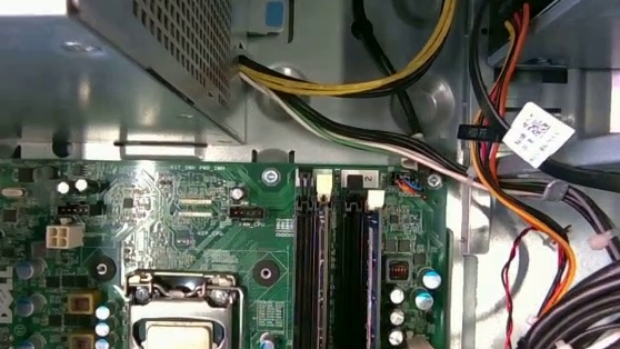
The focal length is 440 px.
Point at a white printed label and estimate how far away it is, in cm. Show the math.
Position in the image: (537, 135)
Edges: (514, 119), (557, 151)
Apparent size = sqrt((557 - 514)^2 + (151 - 119)^2) = 54 px
Actual size: about 1.4 cm
Distance = focal length * actual size / apparent size = 440 * 1.4 / 54 = 11.4 cm
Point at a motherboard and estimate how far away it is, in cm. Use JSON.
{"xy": [125, 296], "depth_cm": 19.8}
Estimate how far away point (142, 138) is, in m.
0.193
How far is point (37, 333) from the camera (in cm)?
20.0
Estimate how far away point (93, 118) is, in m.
0.141
